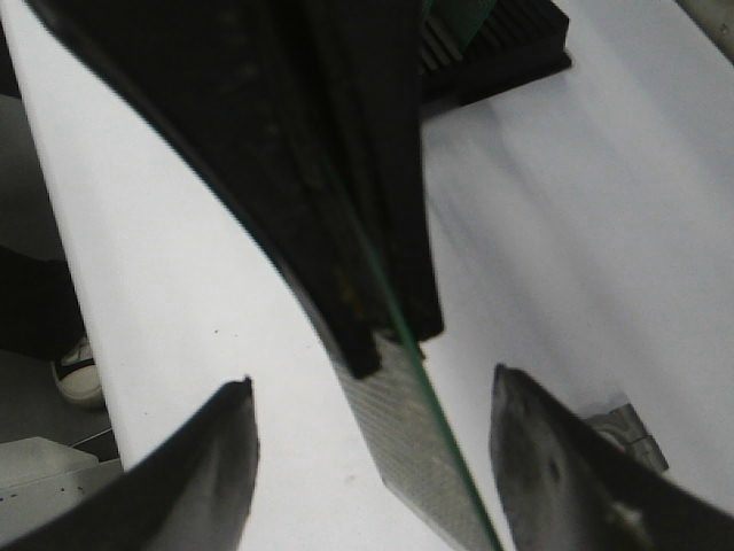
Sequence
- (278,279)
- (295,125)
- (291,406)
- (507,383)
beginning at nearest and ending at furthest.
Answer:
(295,125) → (507,383) → (291,406) → (278,279)

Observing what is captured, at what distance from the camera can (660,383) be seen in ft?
1.085

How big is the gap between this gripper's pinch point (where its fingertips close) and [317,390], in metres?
0.217

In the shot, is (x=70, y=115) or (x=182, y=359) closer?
(x=182, y=359)

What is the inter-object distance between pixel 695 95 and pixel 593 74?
0.073 meters

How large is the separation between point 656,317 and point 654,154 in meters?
0.118

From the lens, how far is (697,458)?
0.315m

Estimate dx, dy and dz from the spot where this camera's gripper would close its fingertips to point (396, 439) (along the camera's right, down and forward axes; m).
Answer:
(0.004, 0.008, 0.012)

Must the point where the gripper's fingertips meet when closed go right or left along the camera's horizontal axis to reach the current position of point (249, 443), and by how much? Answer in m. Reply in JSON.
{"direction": "left", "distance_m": 0.024}

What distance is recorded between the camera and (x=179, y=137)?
6.6cm

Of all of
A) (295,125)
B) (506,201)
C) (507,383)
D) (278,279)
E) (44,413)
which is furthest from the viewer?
(44,413)

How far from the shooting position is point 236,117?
0.219 feet

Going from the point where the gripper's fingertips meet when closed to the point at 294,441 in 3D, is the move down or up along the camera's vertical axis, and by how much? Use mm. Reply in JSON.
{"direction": "down", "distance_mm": 68}

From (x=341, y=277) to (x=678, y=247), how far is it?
0.350 meters

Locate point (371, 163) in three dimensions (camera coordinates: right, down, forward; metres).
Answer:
(0.001, -0.014, 0.077)

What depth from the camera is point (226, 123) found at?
67mm

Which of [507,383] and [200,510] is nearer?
[200,510]

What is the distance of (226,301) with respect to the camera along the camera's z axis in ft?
1.140

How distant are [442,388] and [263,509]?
0.386 feet

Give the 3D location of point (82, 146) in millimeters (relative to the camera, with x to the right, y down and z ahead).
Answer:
(-192, -79, 388)

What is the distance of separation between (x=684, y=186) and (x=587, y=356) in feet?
0.464

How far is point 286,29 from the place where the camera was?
0.073 m

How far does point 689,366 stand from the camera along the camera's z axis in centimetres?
33.5

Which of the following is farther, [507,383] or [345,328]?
[507,383]

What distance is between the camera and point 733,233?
0.368 metres

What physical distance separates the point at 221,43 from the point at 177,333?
0.300m

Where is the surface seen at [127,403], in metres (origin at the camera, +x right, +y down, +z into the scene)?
(-0.134, 0.080, 0.323)
